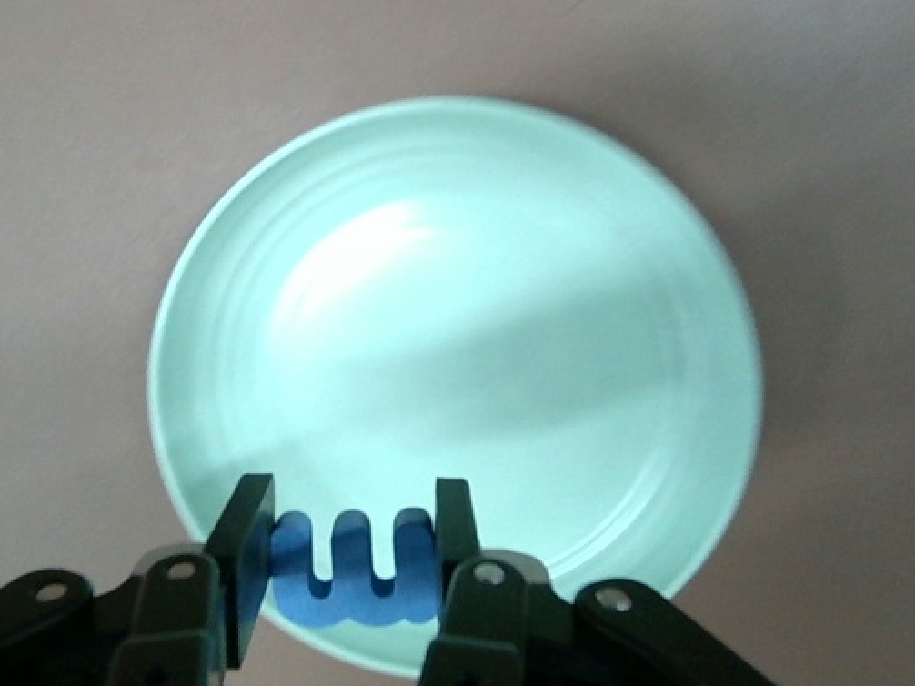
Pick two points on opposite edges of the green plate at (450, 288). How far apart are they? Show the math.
Physical size ≈ 19.5 cm
Edges: (159, 315), (759, 369)
Size in pixels = √((759 − 159)² + (369 − 315)²) = 602 px
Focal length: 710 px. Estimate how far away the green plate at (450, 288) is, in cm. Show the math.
Distance from the camera = focal length × physical size ÷ size in pixels = 710 × 19.5 ÷ 602 = 23.0 cm
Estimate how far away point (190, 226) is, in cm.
25.6
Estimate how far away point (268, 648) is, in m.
0.281
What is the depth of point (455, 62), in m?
0.239
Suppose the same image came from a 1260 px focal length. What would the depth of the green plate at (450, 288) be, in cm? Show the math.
Distance from the camera = focal length × physical size ÷ size in pixels = 1260 × 19.5 ÷ 602 = 40.8 cm
